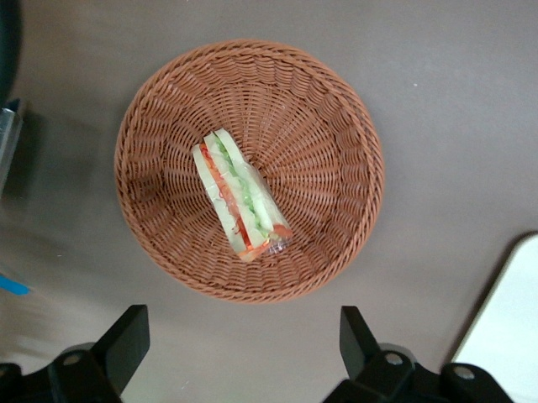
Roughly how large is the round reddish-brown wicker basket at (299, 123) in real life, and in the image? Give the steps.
Real size ≈ 28.9 cm
Edge pixels: (119, 193), (380, 150)
Size in pixels = √((380 - 119)² + (193 - 150)²) = 265 px
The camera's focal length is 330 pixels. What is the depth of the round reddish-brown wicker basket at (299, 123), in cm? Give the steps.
Distance from the camera = focal length · real size / size in pixels = 330 · 28.9 / 265 = 36.0 cm
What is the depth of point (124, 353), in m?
0.124
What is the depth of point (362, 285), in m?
0.444
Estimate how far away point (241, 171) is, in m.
0.334
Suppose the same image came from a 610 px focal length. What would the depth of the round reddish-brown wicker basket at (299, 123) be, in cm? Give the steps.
Distance from the camera = focal length · real size / size in pixels = 610 · 28.9 / 265 = 66.5 cm
